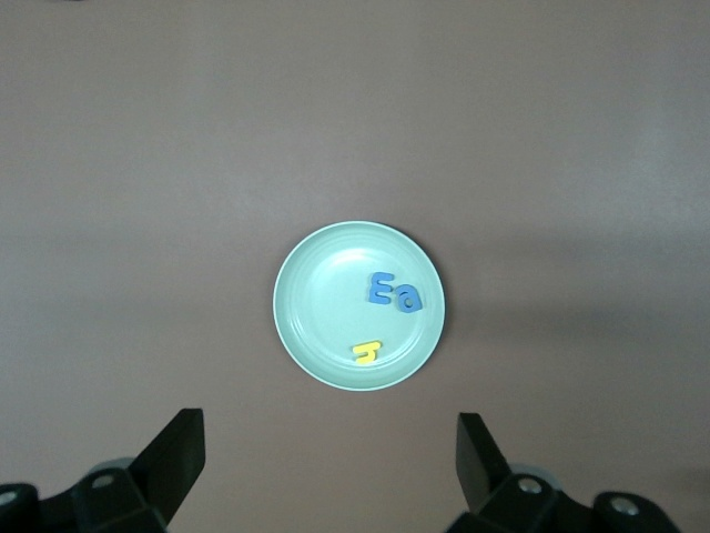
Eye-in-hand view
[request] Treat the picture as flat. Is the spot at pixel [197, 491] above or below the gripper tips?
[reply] below
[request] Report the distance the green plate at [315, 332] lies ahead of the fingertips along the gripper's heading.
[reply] 0.362 metres
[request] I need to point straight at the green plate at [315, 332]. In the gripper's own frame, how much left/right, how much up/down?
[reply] left by 0.043 metres, down by 0.045 metres
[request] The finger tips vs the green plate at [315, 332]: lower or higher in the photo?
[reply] lower
